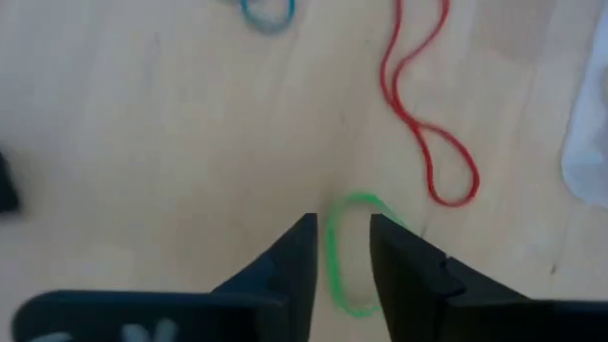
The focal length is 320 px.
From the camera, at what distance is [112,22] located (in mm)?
157

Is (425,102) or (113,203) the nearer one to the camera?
(113,203)

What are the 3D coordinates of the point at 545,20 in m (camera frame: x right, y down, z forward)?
(0.146, -0.091, 0.191)

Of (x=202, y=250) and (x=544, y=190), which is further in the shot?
(x=544, y=190)

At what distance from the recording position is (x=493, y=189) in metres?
0.183

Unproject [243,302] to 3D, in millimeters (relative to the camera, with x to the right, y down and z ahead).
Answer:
(-7, 14, 35)

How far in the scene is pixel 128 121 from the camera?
0.157m

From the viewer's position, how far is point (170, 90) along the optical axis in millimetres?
160

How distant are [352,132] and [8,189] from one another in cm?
16.9

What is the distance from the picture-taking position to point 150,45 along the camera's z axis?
15.9cm

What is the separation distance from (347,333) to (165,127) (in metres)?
0.143

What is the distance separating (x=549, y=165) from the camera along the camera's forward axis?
189 mm

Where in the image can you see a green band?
(343,250)

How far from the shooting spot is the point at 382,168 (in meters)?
0.174

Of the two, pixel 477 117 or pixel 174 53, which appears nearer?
pixel 174 53

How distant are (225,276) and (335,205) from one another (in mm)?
67

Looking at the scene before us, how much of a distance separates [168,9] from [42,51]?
0.063 m

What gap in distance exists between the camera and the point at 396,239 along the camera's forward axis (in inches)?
3.27
